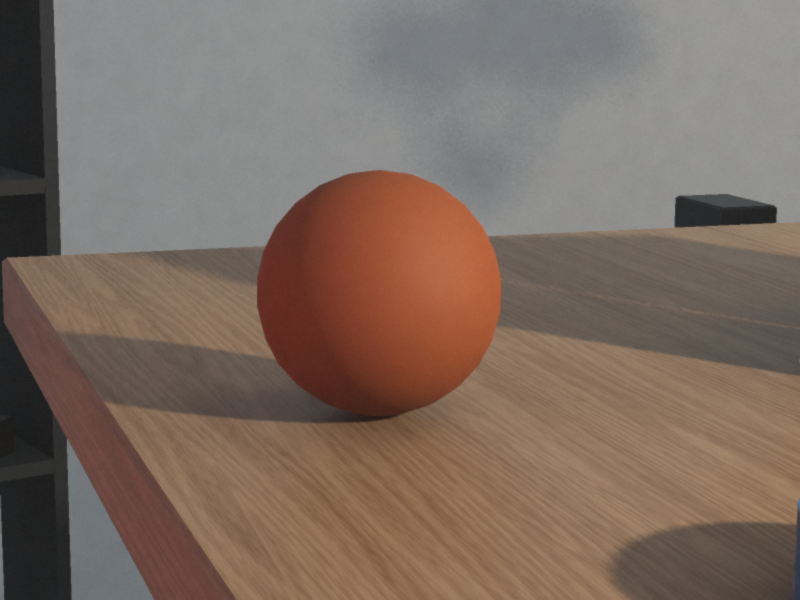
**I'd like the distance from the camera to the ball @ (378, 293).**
16.5 inches

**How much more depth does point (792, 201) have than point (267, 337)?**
134.8 inches

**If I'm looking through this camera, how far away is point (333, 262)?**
16.7 inches

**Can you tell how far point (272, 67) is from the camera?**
159.5 inches

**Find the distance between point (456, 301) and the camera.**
16.8 inches

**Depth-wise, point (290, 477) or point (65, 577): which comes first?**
point (290, 477)

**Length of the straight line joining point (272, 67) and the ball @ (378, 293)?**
145.2 inches

